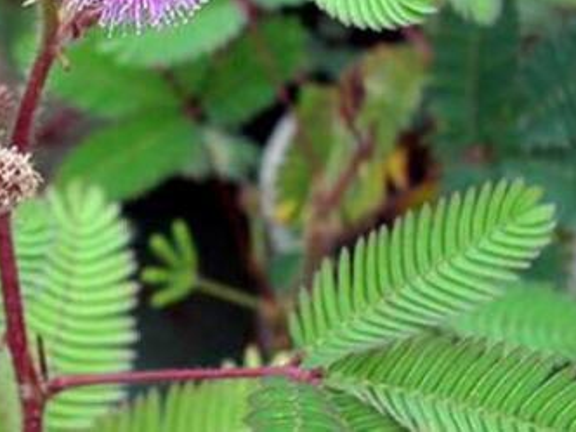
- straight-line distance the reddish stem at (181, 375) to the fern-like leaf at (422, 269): 33 mm
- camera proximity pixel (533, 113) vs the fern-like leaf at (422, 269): The fern-like leaf at (422, 269)
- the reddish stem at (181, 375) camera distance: 343 mm
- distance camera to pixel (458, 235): 343 mm
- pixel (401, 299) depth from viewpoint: 342 mm
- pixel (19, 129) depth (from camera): 331 mm
